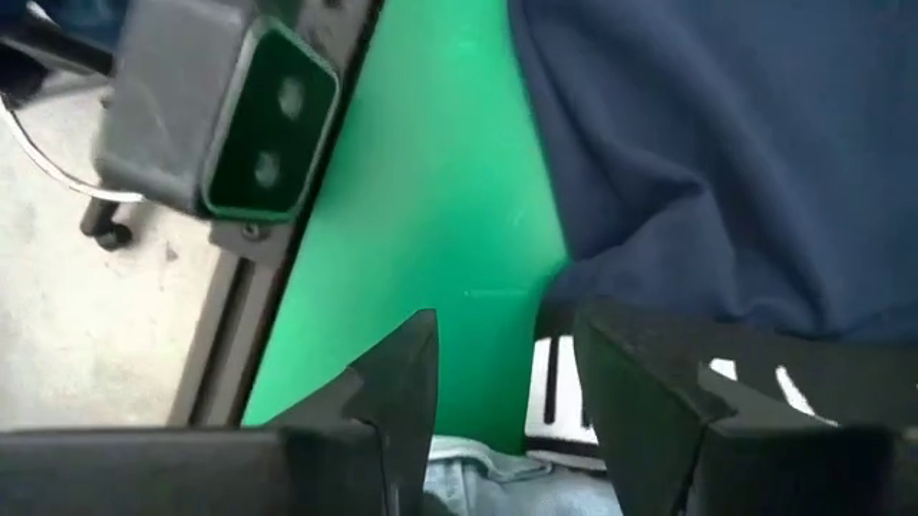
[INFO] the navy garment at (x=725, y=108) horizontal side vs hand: right
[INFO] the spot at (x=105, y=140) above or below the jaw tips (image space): above
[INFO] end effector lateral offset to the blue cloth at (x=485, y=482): 0.3 cm to the left
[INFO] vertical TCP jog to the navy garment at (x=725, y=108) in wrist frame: 5.0 cm up
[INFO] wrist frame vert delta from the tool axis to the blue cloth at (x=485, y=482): 4.5 cm down
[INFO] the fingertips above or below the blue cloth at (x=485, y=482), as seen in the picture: above
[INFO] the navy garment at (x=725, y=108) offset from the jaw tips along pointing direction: 3.6 cm
